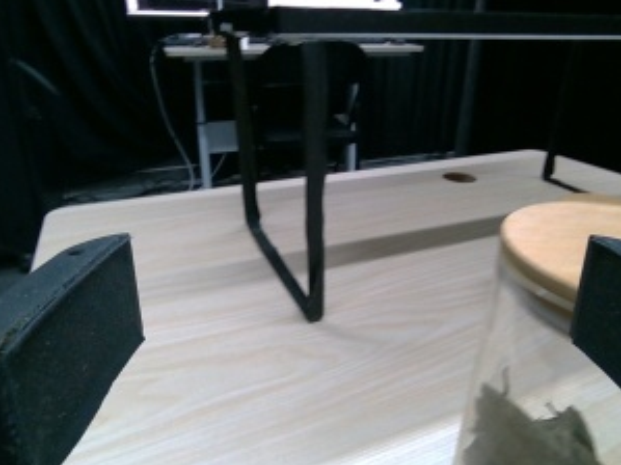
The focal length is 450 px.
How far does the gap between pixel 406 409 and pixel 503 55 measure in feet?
5.28

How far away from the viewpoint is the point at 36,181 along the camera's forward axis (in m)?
1.50

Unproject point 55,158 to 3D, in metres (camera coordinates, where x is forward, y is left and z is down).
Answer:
(1.996, 1.131, -0.327)

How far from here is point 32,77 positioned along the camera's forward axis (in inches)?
57.12

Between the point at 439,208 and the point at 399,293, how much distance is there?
0.21 metres

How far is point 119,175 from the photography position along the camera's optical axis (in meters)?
2.24

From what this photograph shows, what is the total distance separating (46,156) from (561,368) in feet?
6.49

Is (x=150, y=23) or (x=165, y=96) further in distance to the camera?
(x=165, y=96)

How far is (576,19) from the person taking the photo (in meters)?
0.32

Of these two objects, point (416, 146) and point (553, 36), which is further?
point (416, 146)

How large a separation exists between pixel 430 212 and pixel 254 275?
0.815 ft

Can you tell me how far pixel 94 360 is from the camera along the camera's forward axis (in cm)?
7.7

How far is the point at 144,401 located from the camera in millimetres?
272

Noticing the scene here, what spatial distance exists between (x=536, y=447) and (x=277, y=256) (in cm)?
32.3

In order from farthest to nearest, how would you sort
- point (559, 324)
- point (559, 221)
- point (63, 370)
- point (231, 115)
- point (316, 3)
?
point (231, 115) > point (316, 3) > point (559, 221) > point (559, 324) > point (63, 370)

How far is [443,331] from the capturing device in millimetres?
337

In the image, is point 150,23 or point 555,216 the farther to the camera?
point 150,23

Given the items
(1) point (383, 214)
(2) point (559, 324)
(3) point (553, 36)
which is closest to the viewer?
(2) point (559, 324)

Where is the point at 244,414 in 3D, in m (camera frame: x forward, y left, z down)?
(0.265, 0.039, 0.107)

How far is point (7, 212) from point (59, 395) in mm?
1710

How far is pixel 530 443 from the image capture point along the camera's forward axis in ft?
0.41

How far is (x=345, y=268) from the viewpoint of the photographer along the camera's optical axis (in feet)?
1.38

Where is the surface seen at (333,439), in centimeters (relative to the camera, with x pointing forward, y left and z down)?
(25.0, -1.3, 11.4)
